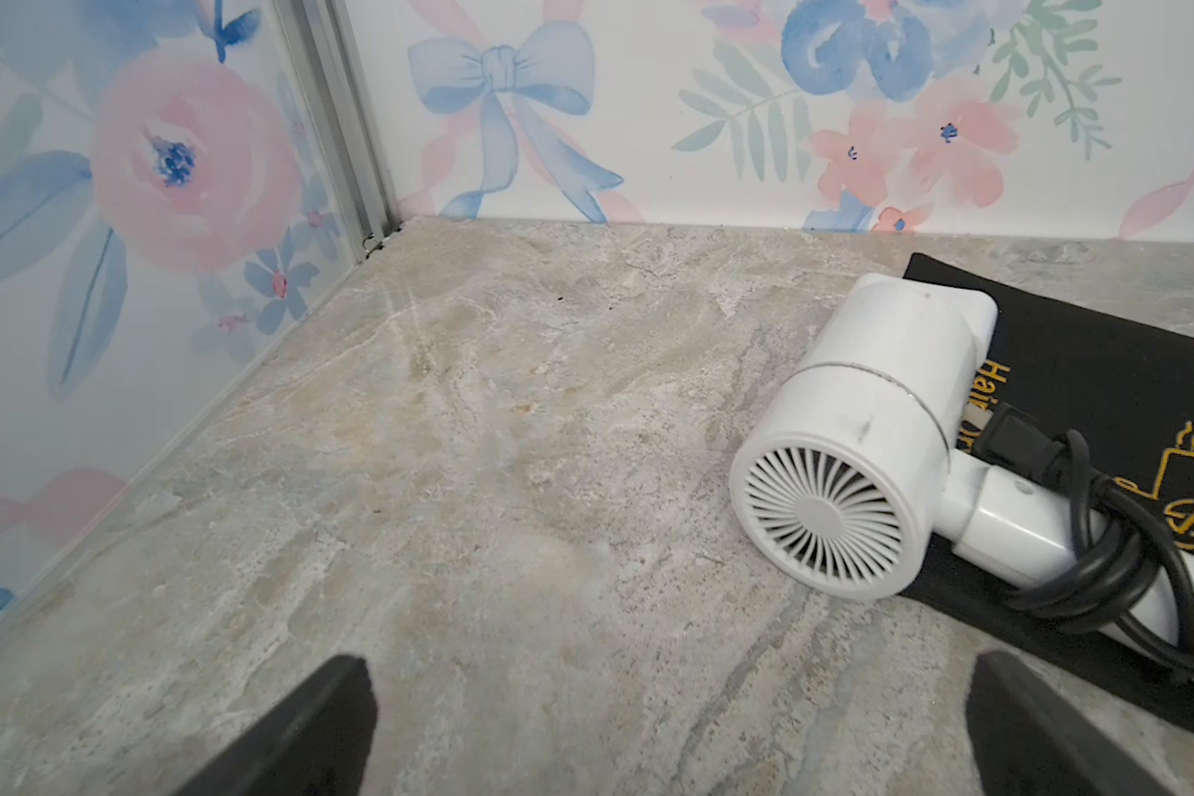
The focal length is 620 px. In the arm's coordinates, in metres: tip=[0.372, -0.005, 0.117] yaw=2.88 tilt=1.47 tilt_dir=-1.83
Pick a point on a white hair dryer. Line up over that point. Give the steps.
White hair dryer: pixel (853, 471)
Where the gripper would land: below the image
Error right in the image ≈ 0.055 m
Error up in the image ≈ 0.085 m
Image right, in the arm's axes = (cos(yaw), sin(yaw)) = (cos(2.88), sin(2.88)) = (-0.966, 0.259)
Image up, in the arm's axes = (-sin(yaw), cos(yaw)) = (-0.259, -0.966)
Move = error right × image right + error up × image up = 0.055 × (-0.966, 0.259) + 0.085 × (-0.259, -0.966) = (-0.075, -0.068) m
Goal = tip + move = (0.372, -0.005) + (-0.075, -0.068) = (0.297, -0.073) m
Distance to move = √((-0.075)² + (-0.068)²) = 0.101 m
Lined up before the move (within 0.02 m)? 0.101 ≥ 0.02, so no
